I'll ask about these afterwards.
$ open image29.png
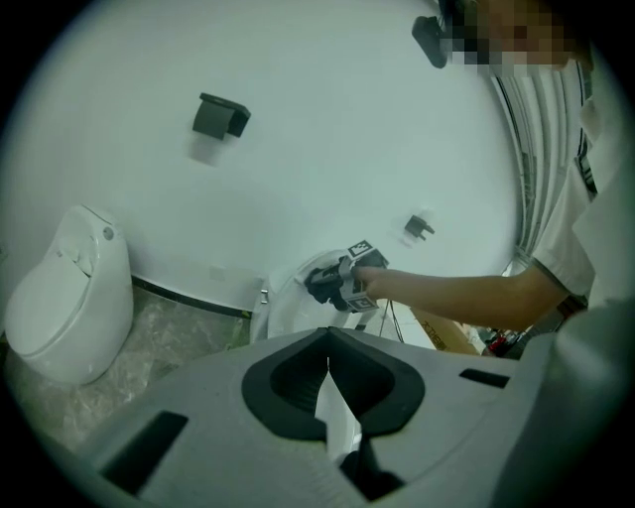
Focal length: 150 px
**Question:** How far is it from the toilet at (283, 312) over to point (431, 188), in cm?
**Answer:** approx. 103.9 centimetres

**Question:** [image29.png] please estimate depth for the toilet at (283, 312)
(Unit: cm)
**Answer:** approx. 47.5 centimetres

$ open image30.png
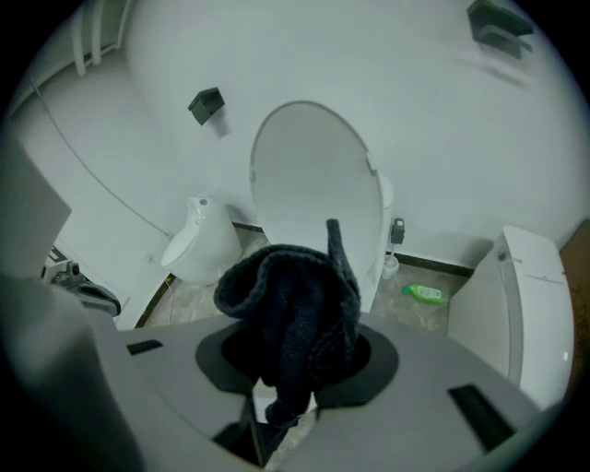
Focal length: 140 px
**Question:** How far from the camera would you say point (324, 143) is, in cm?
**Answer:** approx. 21.0 centimetres

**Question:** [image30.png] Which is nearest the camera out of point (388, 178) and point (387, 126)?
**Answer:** point (387, 126)

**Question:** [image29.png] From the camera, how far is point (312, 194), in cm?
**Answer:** approx. 64.0 centimetres

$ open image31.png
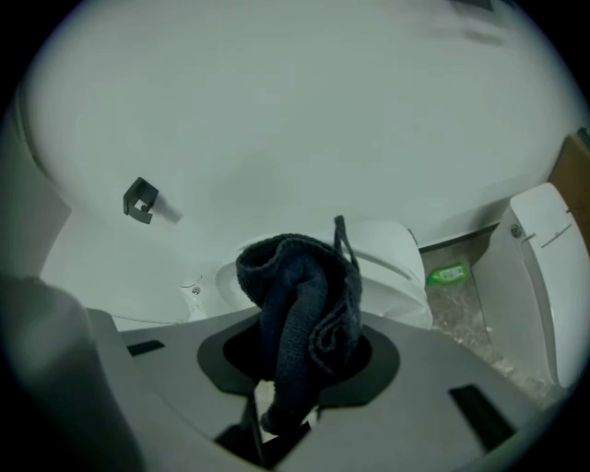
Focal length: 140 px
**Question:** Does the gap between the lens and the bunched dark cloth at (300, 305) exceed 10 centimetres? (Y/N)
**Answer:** N

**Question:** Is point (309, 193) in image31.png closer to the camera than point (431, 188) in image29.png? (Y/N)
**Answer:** Y

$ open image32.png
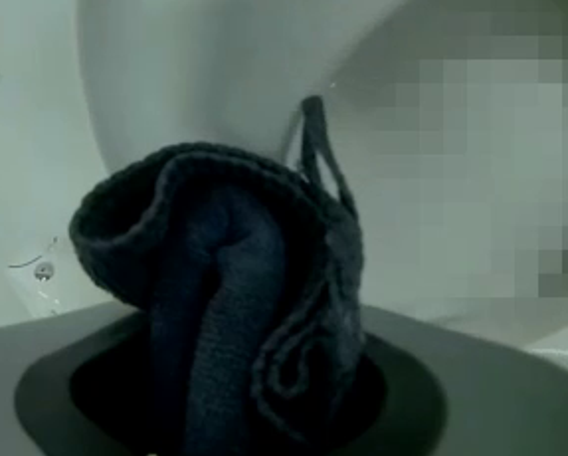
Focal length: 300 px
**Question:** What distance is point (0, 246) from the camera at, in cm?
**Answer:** approx. 72.8 centimetres

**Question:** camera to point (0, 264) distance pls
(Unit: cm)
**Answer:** approx. 77.1 centimetres

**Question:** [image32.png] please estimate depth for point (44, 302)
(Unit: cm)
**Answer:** approx. 62.4 centimetres

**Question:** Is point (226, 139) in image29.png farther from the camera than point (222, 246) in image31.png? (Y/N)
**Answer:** N

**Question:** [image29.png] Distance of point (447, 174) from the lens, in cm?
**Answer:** approx. 73.6 centimetres

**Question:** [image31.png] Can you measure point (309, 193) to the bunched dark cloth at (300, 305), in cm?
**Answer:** approx. 38.1 centimetres

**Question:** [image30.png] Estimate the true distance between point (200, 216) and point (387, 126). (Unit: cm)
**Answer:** approx. 109.2 centimetres

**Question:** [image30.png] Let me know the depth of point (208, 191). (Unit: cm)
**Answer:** approx. 115.0 centimetres

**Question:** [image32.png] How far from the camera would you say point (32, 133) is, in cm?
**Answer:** approx. 48.4 centimetres

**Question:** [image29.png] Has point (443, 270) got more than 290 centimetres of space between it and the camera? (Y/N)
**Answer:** N

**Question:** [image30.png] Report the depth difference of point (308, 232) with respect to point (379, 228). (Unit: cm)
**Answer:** approx. 13.2 centimetres

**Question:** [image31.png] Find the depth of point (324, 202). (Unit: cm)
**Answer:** approx. 43.5 centimetres

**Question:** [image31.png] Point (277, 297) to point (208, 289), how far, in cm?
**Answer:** approx. 95.2 centimetres

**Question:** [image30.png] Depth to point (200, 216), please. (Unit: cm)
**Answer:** approx. 82.9 centimetres

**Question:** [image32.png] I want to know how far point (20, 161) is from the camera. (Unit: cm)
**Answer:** approx. 56.6 centimetres

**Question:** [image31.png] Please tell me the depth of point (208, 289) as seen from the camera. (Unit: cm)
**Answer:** approx. 77.8 centimetres

